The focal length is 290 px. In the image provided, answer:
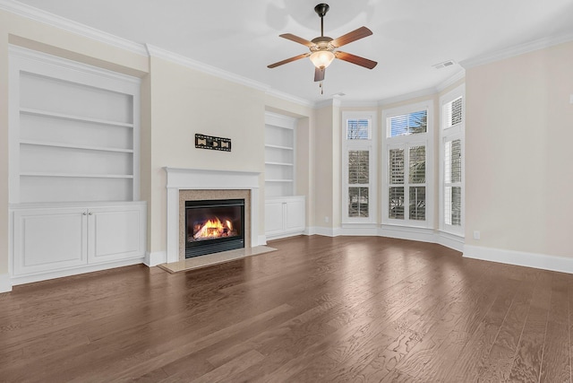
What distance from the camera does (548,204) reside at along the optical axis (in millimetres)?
3793

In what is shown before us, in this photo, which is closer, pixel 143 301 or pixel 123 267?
pixel 143 301

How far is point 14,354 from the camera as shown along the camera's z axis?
1876 mm

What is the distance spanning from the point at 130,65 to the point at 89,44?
0.47 meters

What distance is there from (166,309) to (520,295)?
11.2 ft

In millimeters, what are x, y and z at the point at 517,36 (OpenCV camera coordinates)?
(2953, -1977, 3717)

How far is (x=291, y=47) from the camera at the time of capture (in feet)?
13.2

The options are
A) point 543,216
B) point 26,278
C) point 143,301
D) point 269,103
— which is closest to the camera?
point 143,301

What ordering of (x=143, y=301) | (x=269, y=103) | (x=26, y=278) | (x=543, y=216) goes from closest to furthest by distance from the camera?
(x=143, y=301) → (x=26, y=278) → (x=543, y=216) → (x=269, y=103)

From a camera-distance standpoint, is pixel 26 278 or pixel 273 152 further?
pixel 273 152

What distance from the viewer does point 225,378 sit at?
5.33 feet

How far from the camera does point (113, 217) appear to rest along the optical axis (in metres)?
3.83

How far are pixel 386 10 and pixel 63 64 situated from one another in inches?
155

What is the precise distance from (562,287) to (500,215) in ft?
4.17

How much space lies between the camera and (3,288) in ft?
9.82

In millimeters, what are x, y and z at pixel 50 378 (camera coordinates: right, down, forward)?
(-1335, 1054, 1648)

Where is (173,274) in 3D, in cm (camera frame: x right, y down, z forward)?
(-142, 104, 366)

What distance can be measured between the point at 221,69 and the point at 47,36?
2202 mm

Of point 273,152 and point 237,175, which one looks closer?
point 237,175

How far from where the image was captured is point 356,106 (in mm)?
6645

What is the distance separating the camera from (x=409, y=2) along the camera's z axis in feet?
9.92

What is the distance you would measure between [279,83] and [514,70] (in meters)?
3.60

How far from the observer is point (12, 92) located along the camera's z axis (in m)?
3.30
